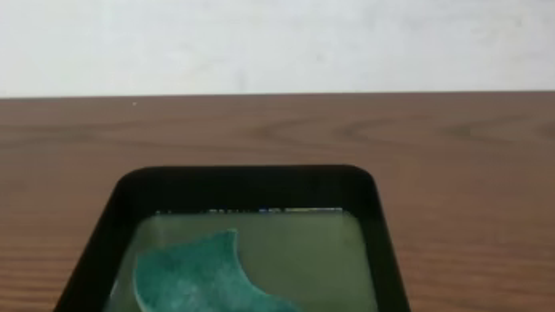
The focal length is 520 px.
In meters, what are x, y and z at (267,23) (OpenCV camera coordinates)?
(-0.011, -0.142, 0.562)

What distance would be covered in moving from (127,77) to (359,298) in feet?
1.30

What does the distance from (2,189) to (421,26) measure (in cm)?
44.4

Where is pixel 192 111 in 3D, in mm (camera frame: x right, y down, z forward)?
(-93, -49, 571)

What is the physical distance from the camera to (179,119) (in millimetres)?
556

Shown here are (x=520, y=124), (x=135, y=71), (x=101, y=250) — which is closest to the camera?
(x=101, y=250)

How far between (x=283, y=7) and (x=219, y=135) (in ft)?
0.51

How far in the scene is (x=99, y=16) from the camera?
56.0 cm

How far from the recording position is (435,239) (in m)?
0.38

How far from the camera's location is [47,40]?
0.57 meters

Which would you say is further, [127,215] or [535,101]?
[535,101]

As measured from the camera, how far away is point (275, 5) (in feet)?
1.82

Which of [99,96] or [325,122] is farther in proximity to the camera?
[99,96]

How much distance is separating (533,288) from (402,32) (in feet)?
1.06

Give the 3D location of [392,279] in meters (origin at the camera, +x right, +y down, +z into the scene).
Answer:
(0.066, 0.071, 0.297)

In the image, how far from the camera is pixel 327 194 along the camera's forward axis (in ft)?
1.29

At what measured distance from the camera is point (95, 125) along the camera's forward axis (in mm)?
550

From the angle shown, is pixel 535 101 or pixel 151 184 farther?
pixel 535 101

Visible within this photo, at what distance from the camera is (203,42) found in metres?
0.57

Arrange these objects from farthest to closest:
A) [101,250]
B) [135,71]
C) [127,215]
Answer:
1. [135,71]
2. [127,215]
3. [101,250]

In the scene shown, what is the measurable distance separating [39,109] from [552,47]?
57.7 cm

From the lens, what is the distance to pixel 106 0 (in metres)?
0.55

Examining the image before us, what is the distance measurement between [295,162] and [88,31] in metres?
0.28
